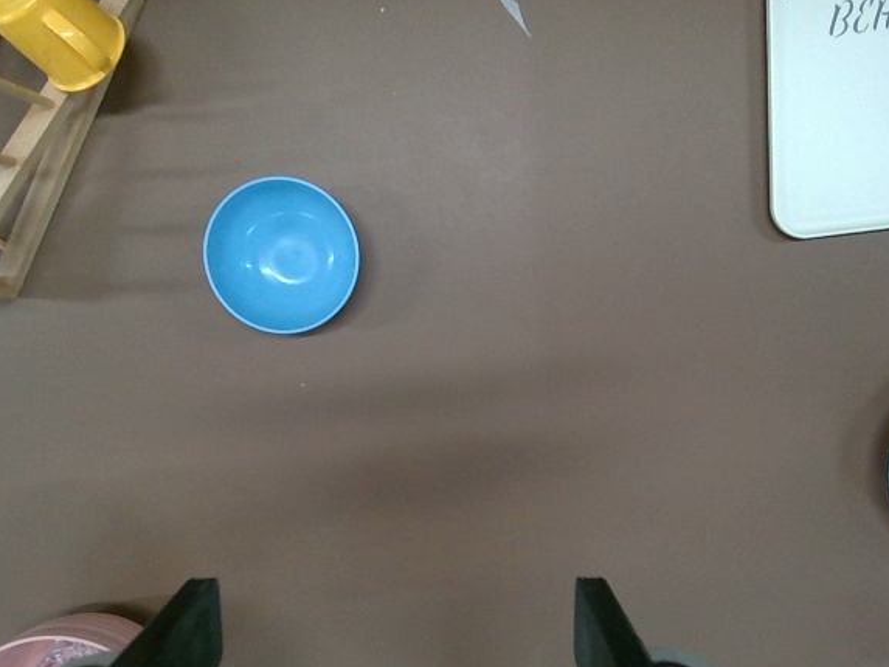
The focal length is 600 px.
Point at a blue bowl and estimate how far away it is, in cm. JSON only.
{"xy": [283, 252], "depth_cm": 56.0}
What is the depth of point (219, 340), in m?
0.586
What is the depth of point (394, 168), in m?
0.562
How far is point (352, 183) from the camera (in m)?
0.563
